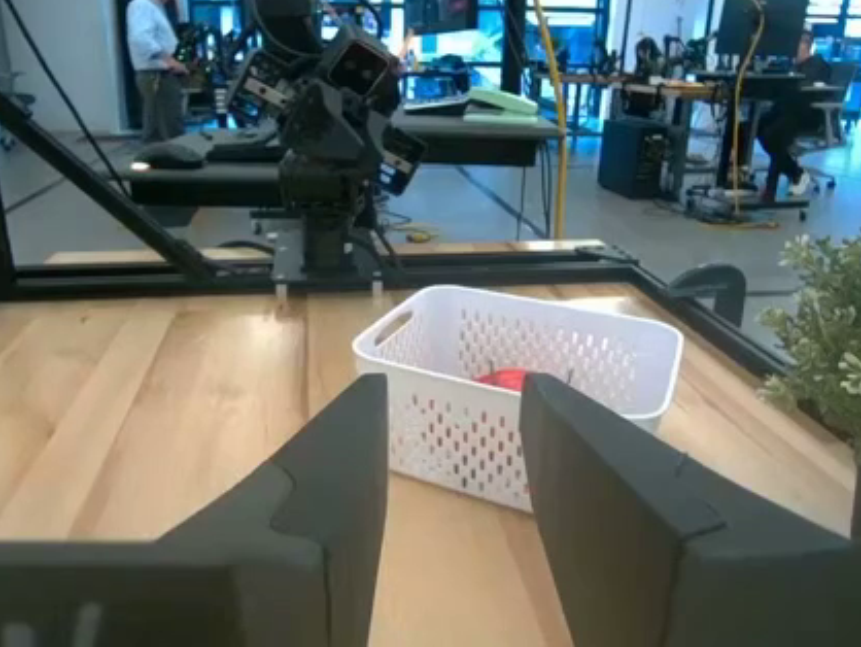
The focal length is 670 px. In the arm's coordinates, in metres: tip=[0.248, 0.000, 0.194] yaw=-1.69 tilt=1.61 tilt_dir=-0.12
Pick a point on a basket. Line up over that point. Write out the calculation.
Basket: at (458, 334)
Going straight down, the gripper lands: below the picture
Gap right in the picture ≈ 0.032 m
Gap up in the picture ≈ 0.402 m
Picture right, in the arm's axes = (cos(yaw), sin(yaw)) = (cos(-1.69), sin(-1.69)) = (-0.119, -0.993)
Picture up, in the arm's axes = (-sin(yaw), cos(yaw)) = (0.993, -0.119)
Move = gap right × picture right + gap up × picture up = 0.032 × (-0.119, -0.993) + 0.402 × (0.993, -0.119) = (0.395, -0.080) m
New position = tip + move = (0.248, 0.000) + (0.395, -0.080) = (0.643, -0.080) m
Length of the move = √(0.395² + (-0.080)²) = 0.403 m
Already lined up (within 0.02 m)? 0.403 ≥ 0.02, so no
